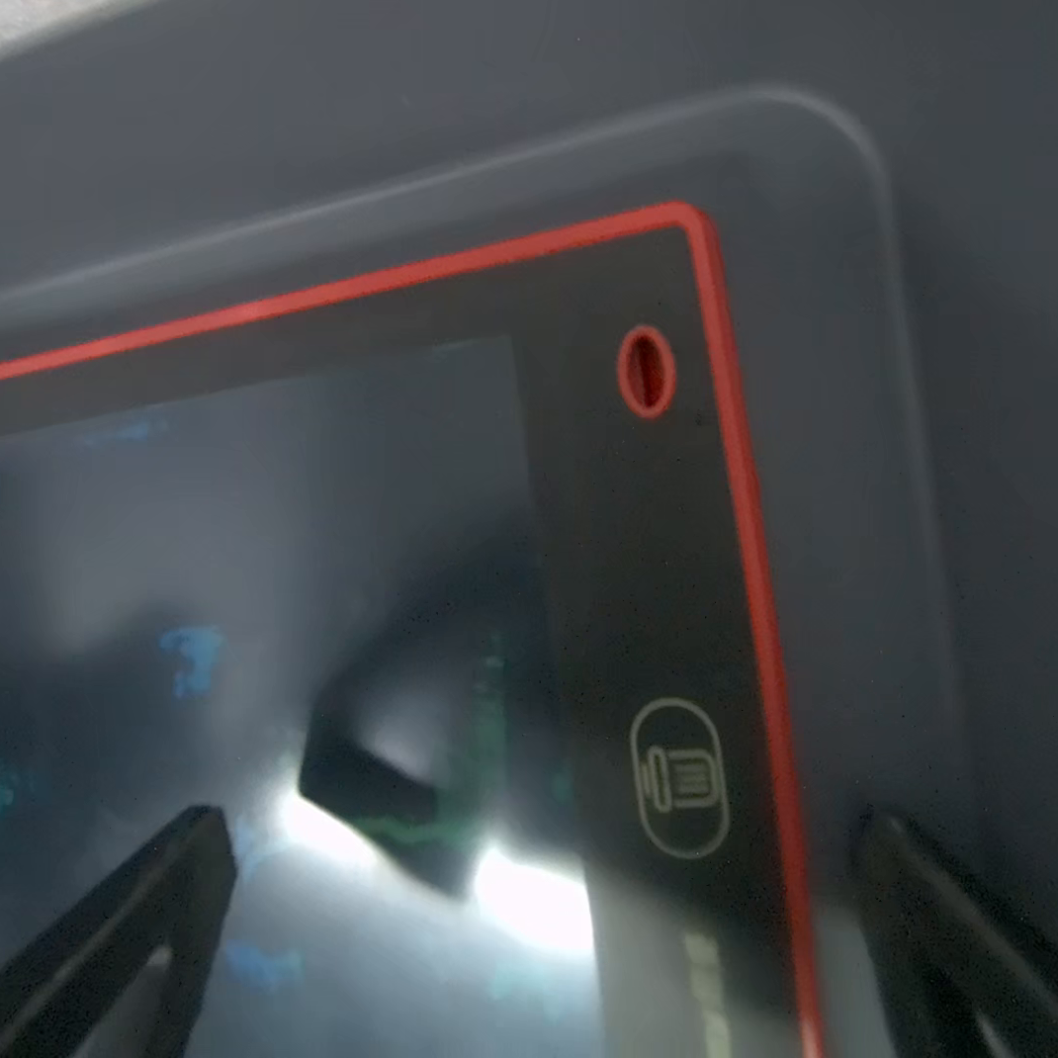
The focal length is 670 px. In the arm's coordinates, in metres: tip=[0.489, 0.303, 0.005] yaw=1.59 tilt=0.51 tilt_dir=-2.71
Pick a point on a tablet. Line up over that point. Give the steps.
Tablet: at (46, 536)
Where the gripper would land: (573, 789)
Error right in the picture: about -0.103 m
Error up in the picture: about 0.037 m
Picture right, in the arm's axes = (cos(yaw), sin(yaw)) = (cos(1.59), sin(1.59)) = (-0.019, 1.000)
Picture up, in the arm's axes = (-sin(yaw), cos(yaw)) = (-1.000, -0.019)
Move = error right * picture right + error up * picture up = -0.103 * (-0.019, 1.000) + 0.037 * (-1.000, -0.019) = (-0.035, -0.104) m
New position = tip + move = (0.489, 0.303) + (-0.035, -0.104) = (0.454, 0.199) m
Distance to move = sqrt((-0.035)^2 + (-0.104)^2) = 0.110 m
Lined up before the move (within 0.02 m)? 0.110 >= 0.02, so no
